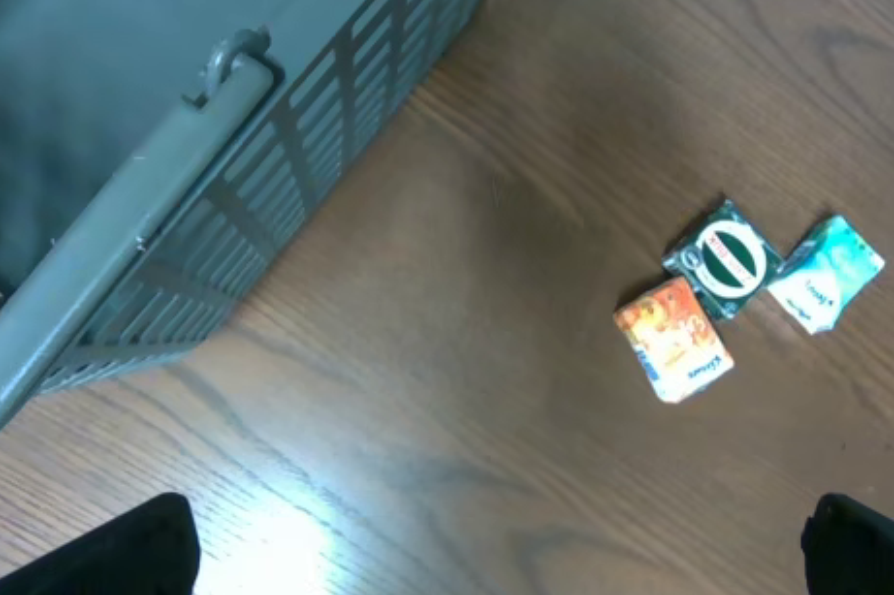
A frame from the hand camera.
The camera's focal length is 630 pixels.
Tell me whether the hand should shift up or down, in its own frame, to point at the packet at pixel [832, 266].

down

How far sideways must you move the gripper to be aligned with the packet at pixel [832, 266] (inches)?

right: 9.6 inches

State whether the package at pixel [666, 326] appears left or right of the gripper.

right

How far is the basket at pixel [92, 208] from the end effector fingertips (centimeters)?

roughly 15.3 centimeters

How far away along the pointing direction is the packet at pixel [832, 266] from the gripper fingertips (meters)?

roughly 0.349 meters

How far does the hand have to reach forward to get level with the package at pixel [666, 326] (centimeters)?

roughly 30.9 centimeters

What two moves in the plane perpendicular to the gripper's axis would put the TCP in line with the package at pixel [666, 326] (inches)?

right: 4.6 inches, then down: 5.0 inches

